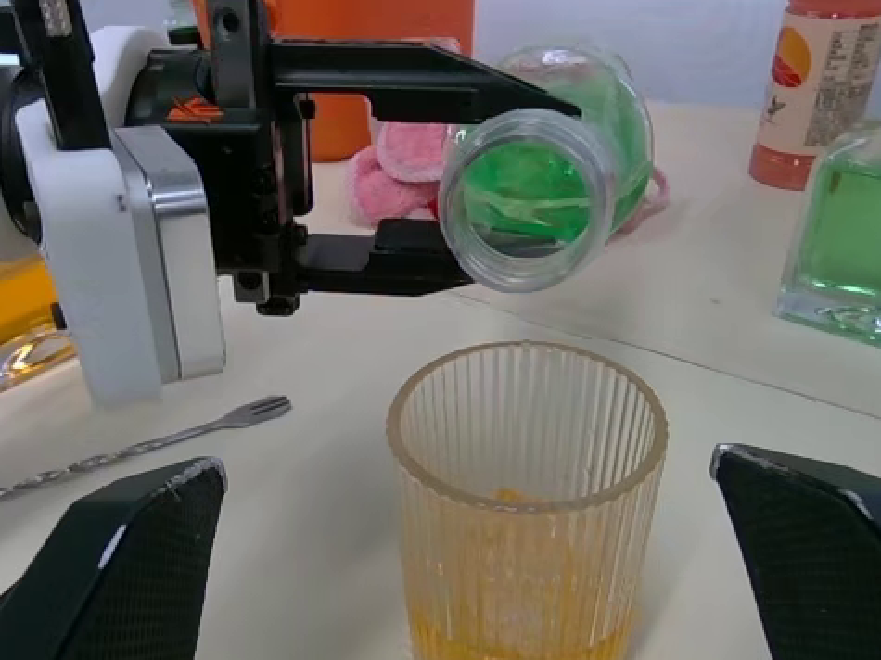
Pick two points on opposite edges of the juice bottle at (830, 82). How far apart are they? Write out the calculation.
True size ≈ 6.0 cm
Edges: (771, 69), (869, 92)
Size in the image = √((869 - 771)² + (92 - 69)²) = 101 px
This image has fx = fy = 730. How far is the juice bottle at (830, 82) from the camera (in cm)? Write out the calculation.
Distance = focal length × true size / size in the image = 730 × 6.0 / 101 = 43.4 cm
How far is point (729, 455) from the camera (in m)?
0.102
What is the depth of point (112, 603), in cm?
6.6
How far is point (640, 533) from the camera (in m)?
0.171
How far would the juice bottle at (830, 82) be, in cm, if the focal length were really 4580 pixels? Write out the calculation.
Distance = focal length × true size / size in the image = 4580 × 6.0 / 101 = 272.1 cm
